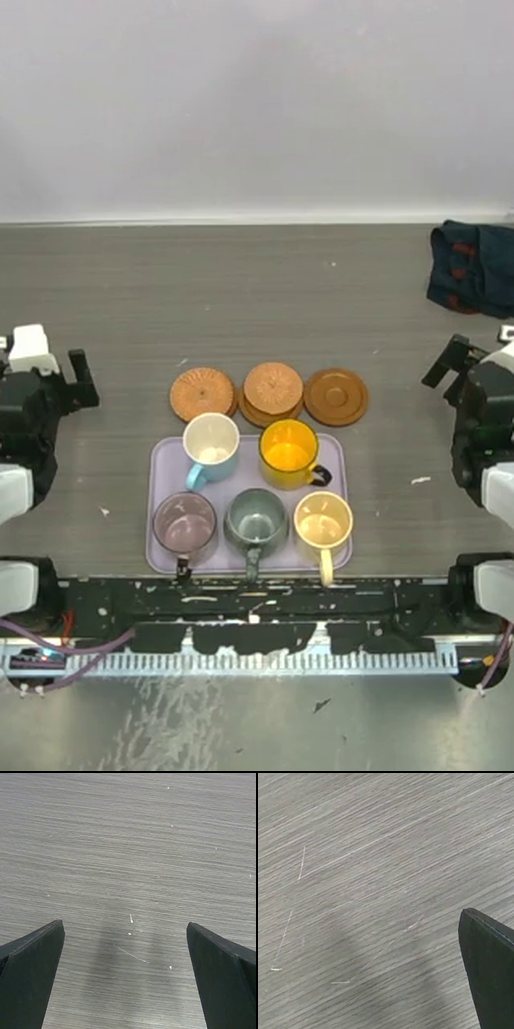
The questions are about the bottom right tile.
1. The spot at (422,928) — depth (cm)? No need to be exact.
Roughly 24 centimetres.
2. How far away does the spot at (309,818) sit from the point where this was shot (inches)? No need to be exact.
I'd estimate 11 inches.
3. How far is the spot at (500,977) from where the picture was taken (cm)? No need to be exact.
Estimated at 11 centimetres.
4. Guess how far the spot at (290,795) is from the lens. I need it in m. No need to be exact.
Close to 0.29 metres.
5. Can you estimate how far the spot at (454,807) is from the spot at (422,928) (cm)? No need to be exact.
10 centimetres or so.
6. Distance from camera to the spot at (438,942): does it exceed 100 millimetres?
yes
